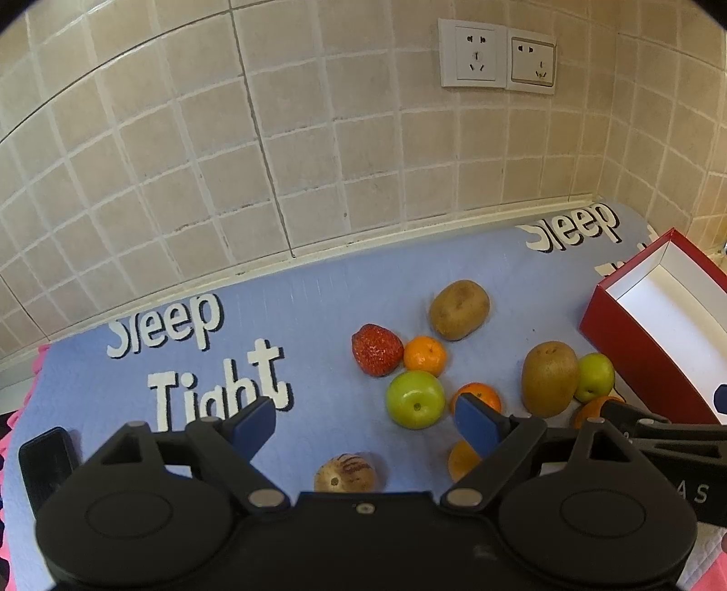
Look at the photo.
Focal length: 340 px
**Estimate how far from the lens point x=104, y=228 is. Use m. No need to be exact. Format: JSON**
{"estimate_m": 0.31}

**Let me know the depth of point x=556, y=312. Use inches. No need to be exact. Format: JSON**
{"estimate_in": 14}

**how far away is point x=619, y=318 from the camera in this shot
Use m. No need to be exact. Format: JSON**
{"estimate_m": 0.26}

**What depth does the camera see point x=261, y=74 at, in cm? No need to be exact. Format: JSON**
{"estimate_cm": 26}

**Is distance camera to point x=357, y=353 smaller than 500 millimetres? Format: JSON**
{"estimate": true}

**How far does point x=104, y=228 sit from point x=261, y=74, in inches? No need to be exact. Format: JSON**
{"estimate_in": 10}

